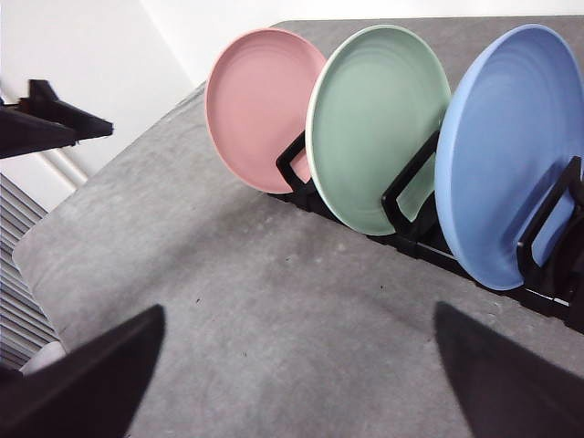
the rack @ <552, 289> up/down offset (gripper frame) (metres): 0.101 down
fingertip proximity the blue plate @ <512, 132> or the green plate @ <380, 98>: blue plate
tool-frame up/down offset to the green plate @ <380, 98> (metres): 0.034 up
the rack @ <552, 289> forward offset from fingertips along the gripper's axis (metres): 0.183
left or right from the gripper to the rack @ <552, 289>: right
